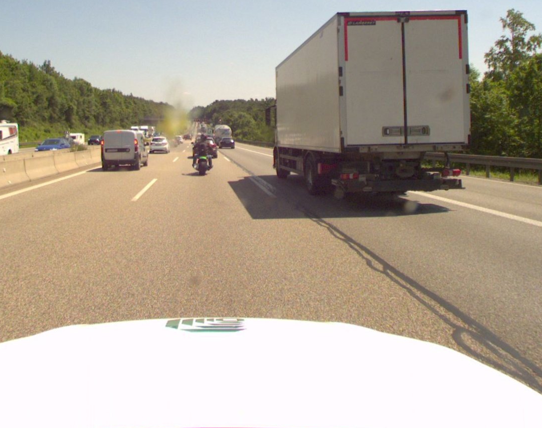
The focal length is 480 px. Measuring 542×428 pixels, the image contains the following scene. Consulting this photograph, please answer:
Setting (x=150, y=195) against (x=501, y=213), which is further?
(x=150, y=195)

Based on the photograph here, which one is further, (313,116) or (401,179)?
(313,116)

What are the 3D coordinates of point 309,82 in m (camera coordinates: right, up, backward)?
(0.91, 3.21, -11.91)

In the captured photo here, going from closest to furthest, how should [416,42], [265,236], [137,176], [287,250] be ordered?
1. [287,250]
2. [265,236]
3. [416,42]
4. [137,176]

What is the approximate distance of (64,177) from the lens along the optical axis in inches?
707

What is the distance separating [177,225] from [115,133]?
45.6 feet

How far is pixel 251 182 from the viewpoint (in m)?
16.0

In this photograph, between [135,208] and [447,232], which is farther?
[135,208]

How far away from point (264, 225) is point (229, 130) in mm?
70028

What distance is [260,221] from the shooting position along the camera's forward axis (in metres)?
8.86

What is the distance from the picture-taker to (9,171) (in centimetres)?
1455

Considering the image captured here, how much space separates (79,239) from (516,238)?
6.32 m

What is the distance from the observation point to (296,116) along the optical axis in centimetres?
1366

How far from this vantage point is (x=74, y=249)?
21.1 ft

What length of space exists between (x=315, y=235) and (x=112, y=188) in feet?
28.1

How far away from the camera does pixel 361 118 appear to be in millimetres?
9284

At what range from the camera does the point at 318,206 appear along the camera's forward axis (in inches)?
427

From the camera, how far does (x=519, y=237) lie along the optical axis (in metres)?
7.77

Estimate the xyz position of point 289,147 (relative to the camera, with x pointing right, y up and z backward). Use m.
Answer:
(0.50, 2.01, -14.75)

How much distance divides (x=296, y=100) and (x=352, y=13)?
4.74 metres

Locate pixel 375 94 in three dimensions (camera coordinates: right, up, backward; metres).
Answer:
(1.90, 2.25, -9.26)

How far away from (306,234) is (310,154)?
5156mm

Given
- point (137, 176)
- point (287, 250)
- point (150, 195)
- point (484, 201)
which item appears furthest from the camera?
point (137, 176)
